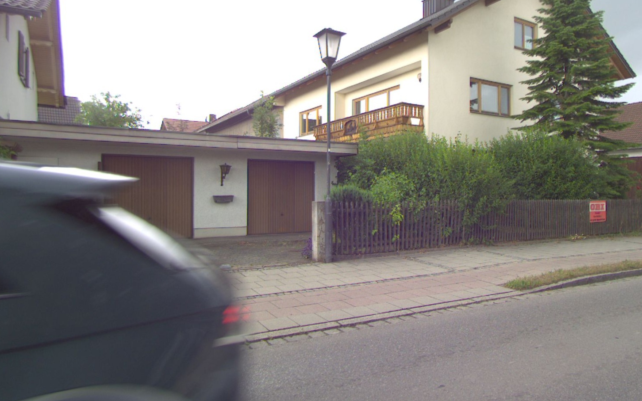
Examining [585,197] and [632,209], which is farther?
[632,209]

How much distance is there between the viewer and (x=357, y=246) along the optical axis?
8686mm

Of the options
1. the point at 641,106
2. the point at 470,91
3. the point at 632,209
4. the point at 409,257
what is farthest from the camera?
the point at 641,106

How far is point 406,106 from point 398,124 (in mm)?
2637

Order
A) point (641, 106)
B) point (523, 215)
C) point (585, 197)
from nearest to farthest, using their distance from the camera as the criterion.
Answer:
point (523, 215) < point (585, 197) < point (641, 106)

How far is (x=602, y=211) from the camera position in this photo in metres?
13.1

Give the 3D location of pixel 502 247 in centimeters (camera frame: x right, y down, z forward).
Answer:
(405, 100, 969)

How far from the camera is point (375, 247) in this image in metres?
8.94

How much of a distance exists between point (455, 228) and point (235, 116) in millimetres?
26002

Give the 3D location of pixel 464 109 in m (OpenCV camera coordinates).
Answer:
(5.50, -3.34, 16.45)

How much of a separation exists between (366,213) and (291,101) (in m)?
17.0

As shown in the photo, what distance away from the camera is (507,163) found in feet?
44.6

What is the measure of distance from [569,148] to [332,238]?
8.25 m

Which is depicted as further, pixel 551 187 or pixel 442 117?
pixel 442 117

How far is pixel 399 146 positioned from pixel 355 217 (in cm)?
391

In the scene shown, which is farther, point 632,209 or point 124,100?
point 124,100

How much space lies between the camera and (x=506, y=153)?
546 inches

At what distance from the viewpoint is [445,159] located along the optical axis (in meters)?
10.2

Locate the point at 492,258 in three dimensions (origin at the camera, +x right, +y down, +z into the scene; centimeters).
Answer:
(327, 106, 830)

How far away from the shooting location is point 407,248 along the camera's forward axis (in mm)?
9309

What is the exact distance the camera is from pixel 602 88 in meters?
13.6

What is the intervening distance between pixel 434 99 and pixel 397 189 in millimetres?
6809

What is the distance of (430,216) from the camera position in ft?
31.9
